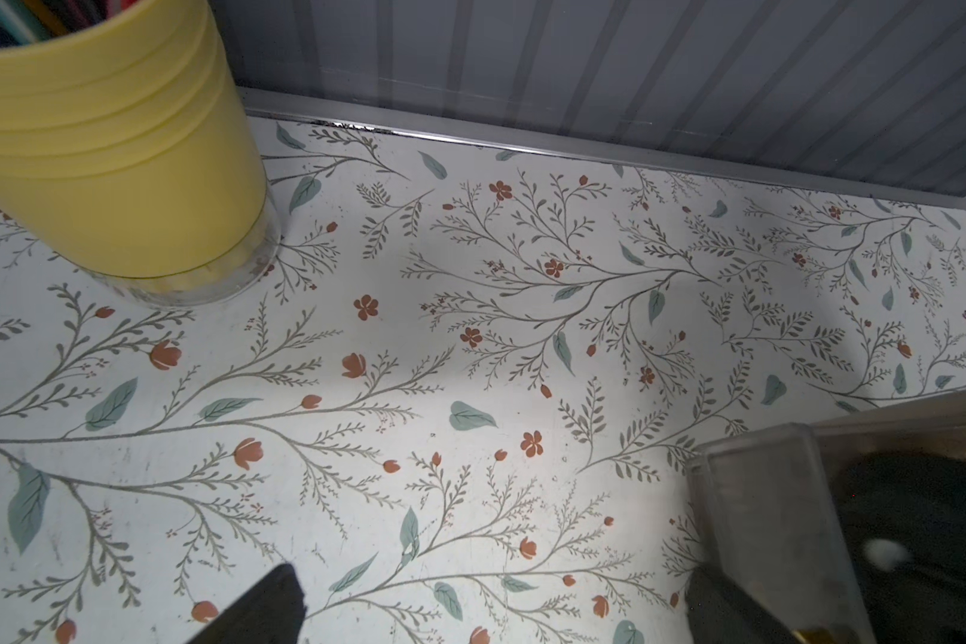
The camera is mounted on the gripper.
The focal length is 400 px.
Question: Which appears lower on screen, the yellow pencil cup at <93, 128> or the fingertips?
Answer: The fingertips

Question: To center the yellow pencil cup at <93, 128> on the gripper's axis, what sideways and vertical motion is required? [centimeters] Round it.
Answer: Left: 13 centimeters and up: 9 centimeters

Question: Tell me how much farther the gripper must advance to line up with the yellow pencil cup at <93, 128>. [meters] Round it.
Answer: 0.09 meters

